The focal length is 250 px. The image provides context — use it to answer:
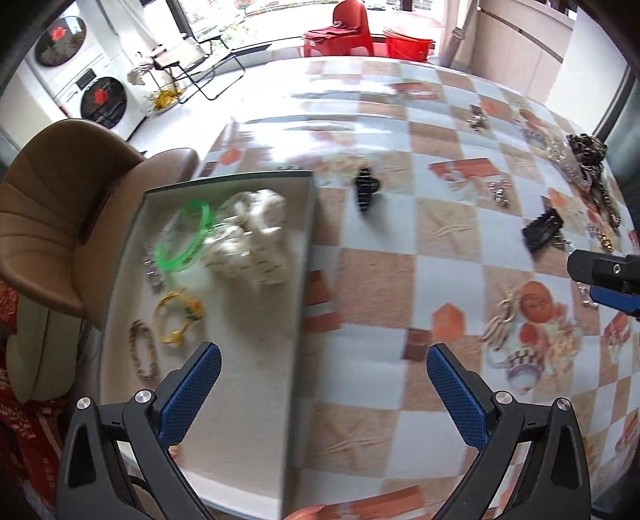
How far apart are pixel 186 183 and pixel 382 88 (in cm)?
30.5

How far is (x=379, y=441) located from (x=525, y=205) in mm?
285

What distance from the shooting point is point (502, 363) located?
15.9 cm

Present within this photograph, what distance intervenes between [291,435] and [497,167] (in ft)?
1.160

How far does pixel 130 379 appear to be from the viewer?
183 millimetres

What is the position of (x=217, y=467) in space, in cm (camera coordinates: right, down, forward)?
(-9.3, 17.1, 15.2)

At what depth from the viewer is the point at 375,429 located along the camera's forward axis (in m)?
0.158

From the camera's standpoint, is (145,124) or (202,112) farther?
(145,124)

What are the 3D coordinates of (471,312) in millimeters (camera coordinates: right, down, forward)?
(124, 33, 178)

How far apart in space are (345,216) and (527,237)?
192 mm

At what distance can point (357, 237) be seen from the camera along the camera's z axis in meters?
0.213

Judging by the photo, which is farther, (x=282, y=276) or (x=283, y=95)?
(x=283, y=95)

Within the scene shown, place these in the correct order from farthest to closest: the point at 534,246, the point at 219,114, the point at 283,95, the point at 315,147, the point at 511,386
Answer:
the point at 219,114
the point at 283,95
the point at 315,147
the point at 534,246
the point at 511,386

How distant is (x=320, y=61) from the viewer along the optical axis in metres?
0.332

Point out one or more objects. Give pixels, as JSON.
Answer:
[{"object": "yellow bracelet", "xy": [176, 316]}, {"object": "beaded bracelet", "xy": [143, 354]}, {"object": "green bangle", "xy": [184, 236]}, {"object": "tray", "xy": [308, 256]}]

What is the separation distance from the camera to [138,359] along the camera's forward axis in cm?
19.0

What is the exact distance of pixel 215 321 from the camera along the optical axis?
0.645 ft

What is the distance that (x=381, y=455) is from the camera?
0.149 m
